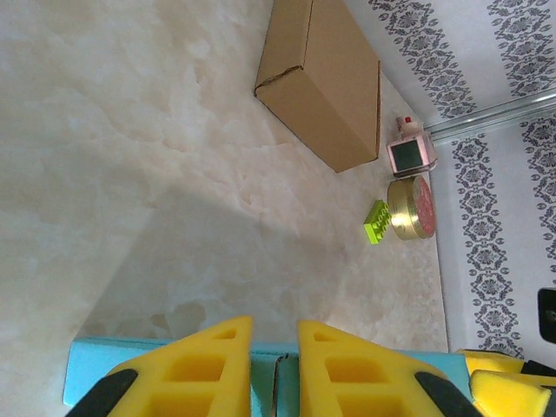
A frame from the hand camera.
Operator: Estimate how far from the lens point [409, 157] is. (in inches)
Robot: Depth: 20.9 in.
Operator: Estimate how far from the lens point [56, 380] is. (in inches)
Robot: Depth: 6.2 in.
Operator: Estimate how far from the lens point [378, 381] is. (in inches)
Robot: Depth: 2.7 in.
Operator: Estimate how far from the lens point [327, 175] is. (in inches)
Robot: Depth: 15.2 in.
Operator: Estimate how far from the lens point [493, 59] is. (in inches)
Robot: Depth: 23.6 in.
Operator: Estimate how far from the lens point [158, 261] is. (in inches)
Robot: Depth: 8.2 in.
